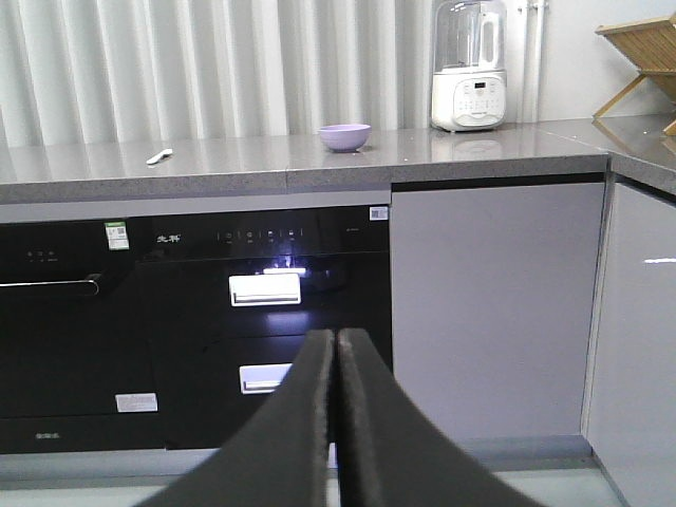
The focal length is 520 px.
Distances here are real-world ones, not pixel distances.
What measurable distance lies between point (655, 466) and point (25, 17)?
2020 mm

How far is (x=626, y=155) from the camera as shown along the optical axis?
104.0 centimetres

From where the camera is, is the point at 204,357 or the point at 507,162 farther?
the point at 204,357

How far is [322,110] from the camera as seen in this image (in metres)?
1.709

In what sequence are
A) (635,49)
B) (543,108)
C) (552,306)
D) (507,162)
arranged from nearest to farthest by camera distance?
(507,162) < (552,306) < (635,49) < (543,108)

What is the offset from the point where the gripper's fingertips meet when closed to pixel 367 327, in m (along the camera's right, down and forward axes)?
(0.070, 0.189, 1.132)

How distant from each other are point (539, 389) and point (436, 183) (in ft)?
1.948

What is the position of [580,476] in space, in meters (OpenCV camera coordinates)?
(0.607, 0.602, 1.322)

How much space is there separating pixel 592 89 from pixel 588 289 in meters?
0.760

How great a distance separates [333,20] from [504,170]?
0.824 meters

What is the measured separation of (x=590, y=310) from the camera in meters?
1.231

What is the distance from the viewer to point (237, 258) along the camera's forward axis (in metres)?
1.195

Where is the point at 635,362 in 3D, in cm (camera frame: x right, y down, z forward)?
(59.0, 25.1, 104.9)

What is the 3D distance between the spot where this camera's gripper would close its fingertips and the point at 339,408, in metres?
0.023

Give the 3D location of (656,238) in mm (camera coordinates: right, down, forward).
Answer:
(575, 3, 954)

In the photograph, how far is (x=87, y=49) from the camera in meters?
1.679

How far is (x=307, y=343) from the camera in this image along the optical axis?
0.110 m

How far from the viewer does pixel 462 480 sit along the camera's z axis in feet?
0.209

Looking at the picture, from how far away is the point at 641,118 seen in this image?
1.559 m

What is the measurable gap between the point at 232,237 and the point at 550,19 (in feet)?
3.830

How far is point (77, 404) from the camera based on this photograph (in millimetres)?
1302

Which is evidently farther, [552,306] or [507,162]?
[552,306]

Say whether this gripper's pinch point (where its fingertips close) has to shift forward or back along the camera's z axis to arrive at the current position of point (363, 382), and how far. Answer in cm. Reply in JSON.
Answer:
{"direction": "back", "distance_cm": 3.1}

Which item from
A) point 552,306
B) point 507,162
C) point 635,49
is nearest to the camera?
point 507,162

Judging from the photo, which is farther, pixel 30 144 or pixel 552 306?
pixel 30 144

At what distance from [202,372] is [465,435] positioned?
685mm

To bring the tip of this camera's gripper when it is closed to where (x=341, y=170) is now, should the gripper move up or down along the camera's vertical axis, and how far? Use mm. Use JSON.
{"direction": "up", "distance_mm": 173}
